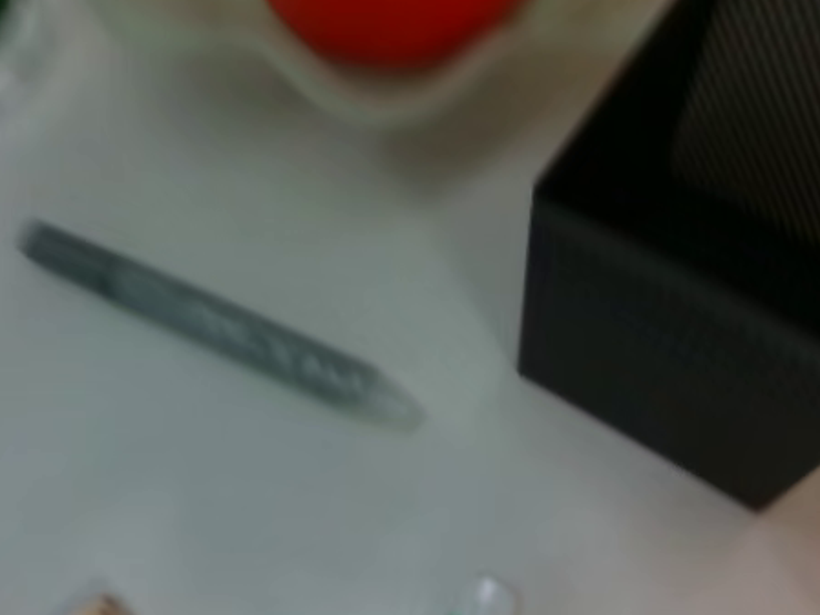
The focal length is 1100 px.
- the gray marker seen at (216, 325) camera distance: 30 cm.
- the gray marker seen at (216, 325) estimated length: 13 cm.
